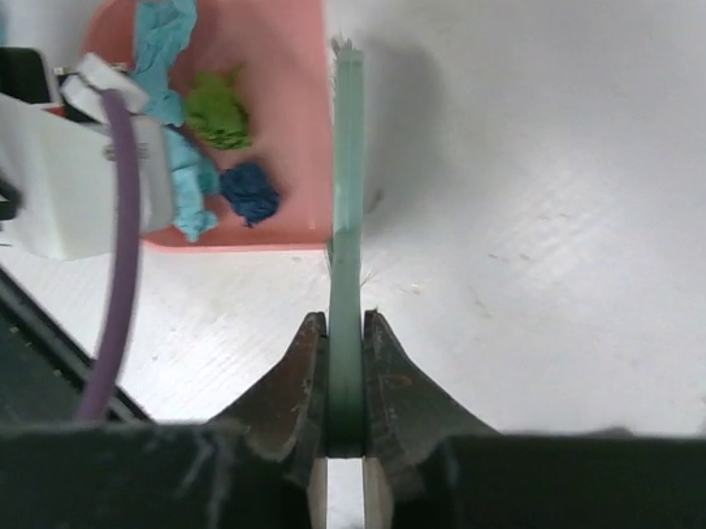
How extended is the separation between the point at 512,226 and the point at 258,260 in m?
0.150

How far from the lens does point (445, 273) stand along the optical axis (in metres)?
0.314

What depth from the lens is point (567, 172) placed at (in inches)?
11.07

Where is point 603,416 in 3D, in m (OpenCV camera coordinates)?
(0.142, 0.086, 0.319)

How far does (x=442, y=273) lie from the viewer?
314 millimetres

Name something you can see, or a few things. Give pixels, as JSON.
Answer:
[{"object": "green brush", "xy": [347, 160]}]

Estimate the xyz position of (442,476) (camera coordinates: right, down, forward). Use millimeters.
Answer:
(5, 12, 33)

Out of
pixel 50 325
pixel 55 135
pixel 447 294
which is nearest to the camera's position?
pixel 55 135

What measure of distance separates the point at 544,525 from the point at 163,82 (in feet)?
1.031

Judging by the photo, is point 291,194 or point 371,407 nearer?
point 371,407

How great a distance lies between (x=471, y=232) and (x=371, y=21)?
4.76 inches

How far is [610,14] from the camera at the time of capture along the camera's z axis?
0.254 m

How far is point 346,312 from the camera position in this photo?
11.9cm

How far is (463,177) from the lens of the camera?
294mm

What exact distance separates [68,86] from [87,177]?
1.16 inches

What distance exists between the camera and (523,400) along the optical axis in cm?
32.8

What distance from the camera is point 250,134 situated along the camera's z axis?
313 millimetres

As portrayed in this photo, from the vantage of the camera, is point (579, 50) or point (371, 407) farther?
point (579, 50)
